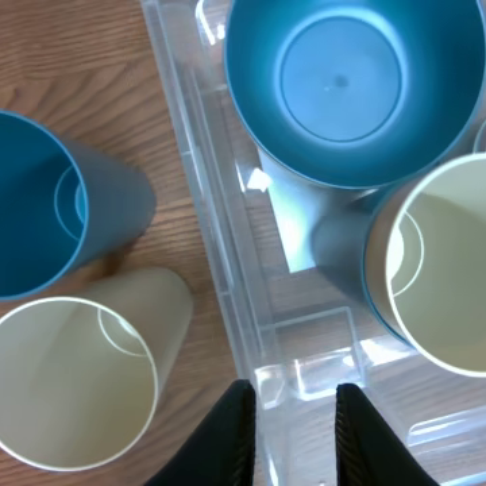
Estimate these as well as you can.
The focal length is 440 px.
vertically in the picture, does the big blue cup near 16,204 go down or up to reach the blue bowl near 355,74? Up.
which way do i move the gripper sideways to get away from the blue bowl near 355,74? Left.
Which way across the photo must the blue bowl near 355,74 be dragged so that it reaches the big blue cup? Answer right or left. Left.
